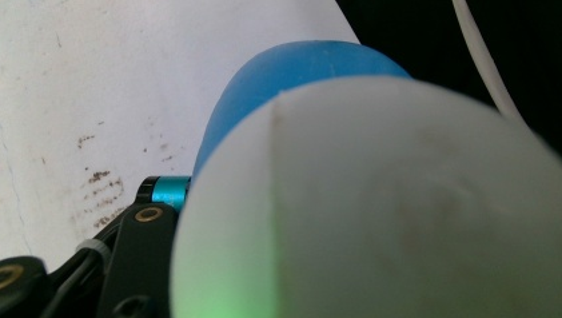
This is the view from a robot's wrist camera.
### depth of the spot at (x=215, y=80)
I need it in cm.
23.7 cm

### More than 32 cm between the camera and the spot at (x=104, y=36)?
no

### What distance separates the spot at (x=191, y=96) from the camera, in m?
0.234 m

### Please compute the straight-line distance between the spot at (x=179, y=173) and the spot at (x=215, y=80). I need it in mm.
81 mm

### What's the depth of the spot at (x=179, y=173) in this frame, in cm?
22.0 cm

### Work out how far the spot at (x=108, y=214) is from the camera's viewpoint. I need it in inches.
8.4 in

